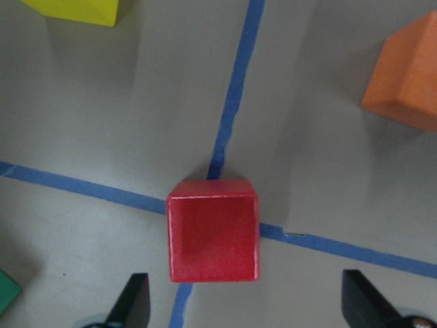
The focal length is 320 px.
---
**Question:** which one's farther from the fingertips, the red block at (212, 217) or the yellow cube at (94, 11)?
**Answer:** The yellow cube.

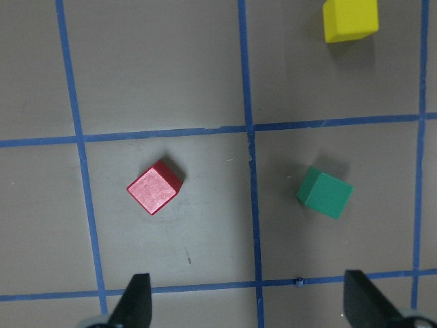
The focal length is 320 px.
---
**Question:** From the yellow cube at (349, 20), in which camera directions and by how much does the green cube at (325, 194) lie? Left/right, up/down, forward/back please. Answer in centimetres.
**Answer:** Left 1.8 cm / down 20.9 cm / forward 3.5 cm.

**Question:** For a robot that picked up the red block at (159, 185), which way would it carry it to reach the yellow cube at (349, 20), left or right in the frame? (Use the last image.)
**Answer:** Right.

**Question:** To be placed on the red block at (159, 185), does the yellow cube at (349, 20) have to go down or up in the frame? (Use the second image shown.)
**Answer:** Down.

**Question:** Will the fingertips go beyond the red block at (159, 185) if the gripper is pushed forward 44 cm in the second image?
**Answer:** Yes.

